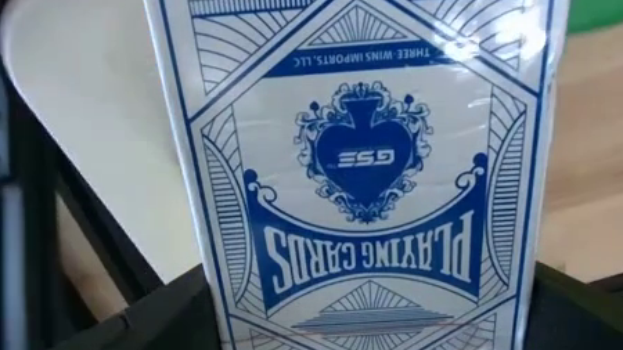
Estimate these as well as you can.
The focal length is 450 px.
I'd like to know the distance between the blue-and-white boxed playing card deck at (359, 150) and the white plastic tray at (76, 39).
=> 11.5 centimeters.
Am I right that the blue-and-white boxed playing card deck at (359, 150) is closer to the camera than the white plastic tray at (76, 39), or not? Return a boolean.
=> True
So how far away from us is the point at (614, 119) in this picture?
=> 24.9 centimeters.
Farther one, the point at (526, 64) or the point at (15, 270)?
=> The point at (15, 270).
